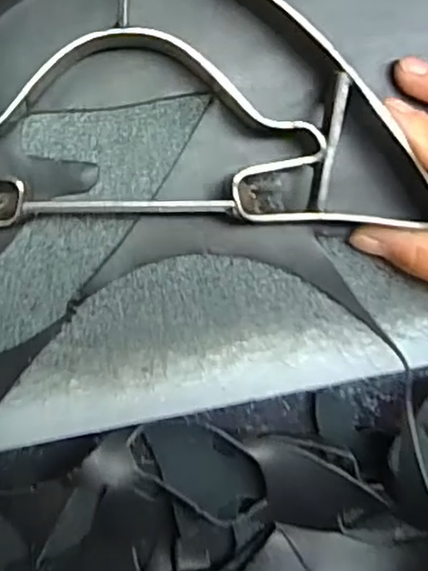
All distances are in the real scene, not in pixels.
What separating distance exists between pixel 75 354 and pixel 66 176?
0.283 ft

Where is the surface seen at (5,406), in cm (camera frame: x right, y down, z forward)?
(-10.2, 5.9, 31.9)

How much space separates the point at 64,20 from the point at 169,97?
6.2 cm

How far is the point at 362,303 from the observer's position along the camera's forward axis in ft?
1.094

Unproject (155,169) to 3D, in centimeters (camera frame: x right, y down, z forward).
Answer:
(-2.8, -5.6, 31.6)

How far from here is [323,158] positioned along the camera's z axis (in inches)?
11.50

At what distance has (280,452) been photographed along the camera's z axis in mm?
356

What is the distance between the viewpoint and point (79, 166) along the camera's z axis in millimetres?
310

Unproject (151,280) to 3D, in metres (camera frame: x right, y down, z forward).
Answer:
(-0.031, -0.003, 0.323)

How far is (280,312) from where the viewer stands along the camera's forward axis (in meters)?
0.332

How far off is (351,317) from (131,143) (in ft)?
0.439

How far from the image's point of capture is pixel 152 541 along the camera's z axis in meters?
0.372

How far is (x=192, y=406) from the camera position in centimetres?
33.4

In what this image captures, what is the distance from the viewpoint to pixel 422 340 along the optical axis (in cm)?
34.2

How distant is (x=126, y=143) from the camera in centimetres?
31.3

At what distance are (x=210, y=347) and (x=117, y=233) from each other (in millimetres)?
71

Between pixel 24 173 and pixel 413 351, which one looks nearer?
pixel 24 173

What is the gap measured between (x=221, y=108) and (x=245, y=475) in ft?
0.628

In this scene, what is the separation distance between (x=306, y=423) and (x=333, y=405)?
0.056ft
